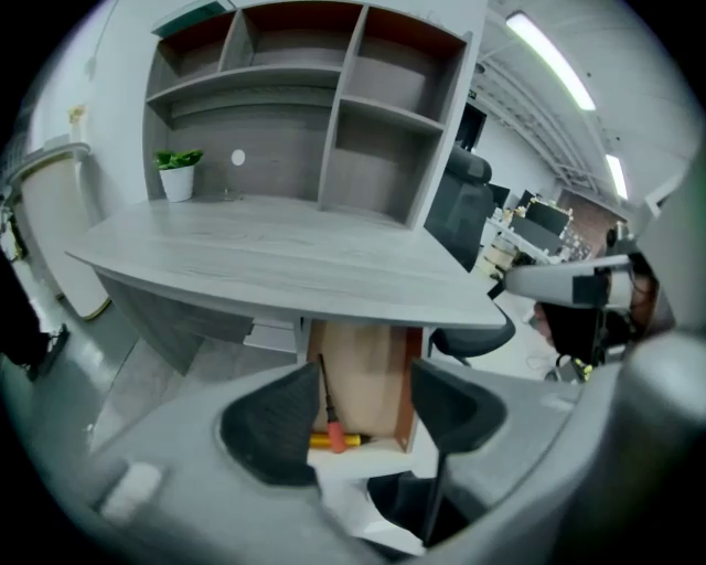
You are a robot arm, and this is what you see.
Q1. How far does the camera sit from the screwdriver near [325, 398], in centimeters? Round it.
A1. Approximately 24cm

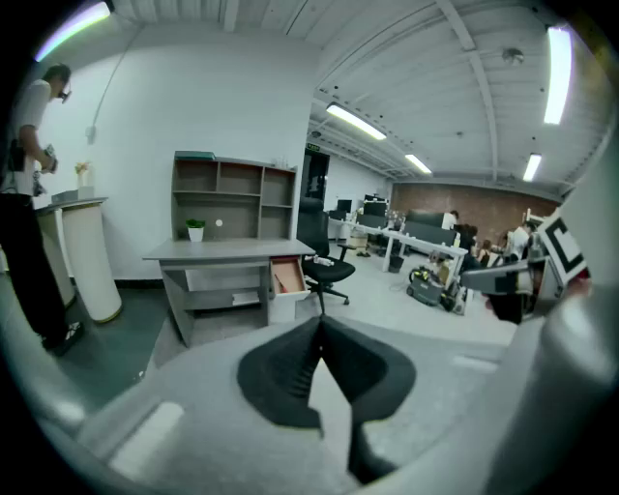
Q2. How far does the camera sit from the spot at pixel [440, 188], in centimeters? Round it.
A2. Approximately 392cm

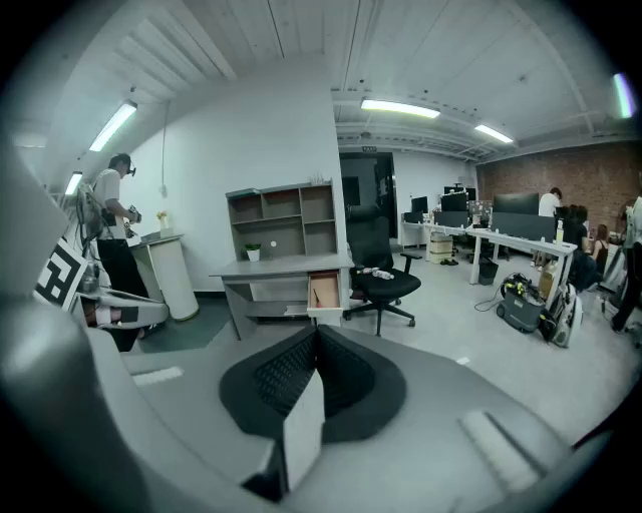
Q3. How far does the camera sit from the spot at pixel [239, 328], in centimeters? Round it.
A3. Approximately 114cm

